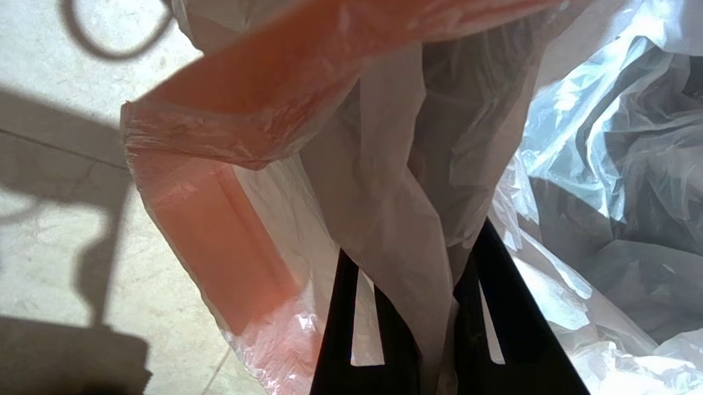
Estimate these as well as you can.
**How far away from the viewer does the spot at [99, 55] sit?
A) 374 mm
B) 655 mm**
A)

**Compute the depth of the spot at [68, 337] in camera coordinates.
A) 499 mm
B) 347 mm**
A)

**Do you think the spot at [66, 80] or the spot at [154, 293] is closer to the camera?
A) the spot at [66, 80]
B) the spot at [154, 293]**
A)

